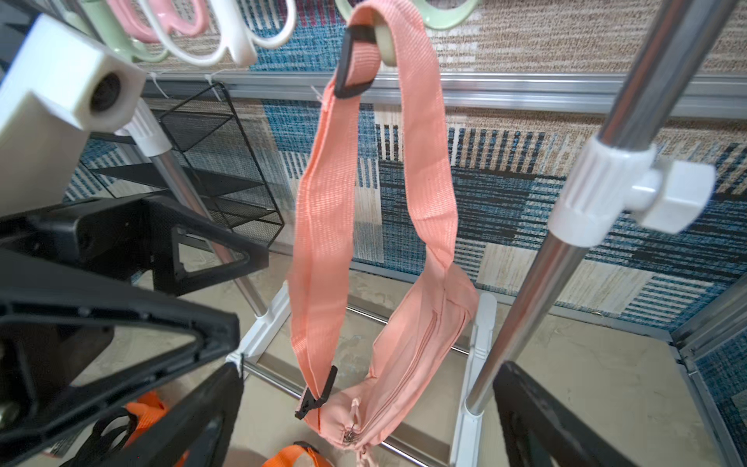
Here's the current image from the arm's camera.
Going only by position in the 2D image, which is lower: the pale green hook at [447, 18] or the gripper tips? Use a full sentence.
In the 2D image, the gripper tips appear lower than the pale green hook at [447, 18].

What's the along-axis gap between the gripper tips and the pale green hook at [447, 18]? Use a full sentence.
Only counting the approach direction, the pale green hook at [447, 18] is forward of the fingertip plane by 324 millimetres.

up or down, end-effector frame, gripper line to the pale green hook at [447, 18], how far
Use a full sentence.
In the wrist camera image, the vertical offset of the pale green hook at [447, 18] from the gripper's pointing line is 160 millimetres up.

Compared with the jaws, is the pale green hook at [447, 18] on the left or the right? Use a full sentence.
To reach the pale green hook at [447, 18], the hand has to go right.

